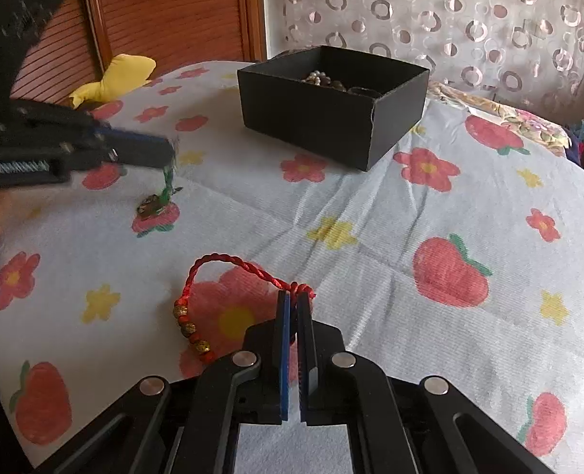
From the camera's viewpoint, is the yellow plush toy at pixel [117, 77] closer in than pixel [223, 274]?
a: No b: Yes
a

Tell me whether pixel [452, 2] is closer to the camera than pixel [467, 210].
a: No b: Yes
a

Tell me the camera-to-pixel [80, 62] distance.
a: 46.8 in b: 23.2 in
b

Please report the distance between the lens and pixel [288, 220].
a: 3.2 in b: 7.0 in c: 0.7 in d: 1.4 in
b

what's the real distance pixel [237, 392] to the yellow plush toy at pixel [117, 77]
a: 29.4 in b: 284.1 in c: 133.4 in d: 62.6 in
a

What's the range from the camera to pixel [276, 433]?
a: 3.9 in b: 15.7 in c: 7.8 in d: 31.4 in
a

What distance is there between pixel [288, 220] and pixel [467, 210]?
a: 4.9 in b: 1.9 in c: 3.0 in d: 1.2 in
a

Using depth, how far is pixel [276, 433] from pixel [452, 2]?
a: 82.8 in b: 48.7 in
a

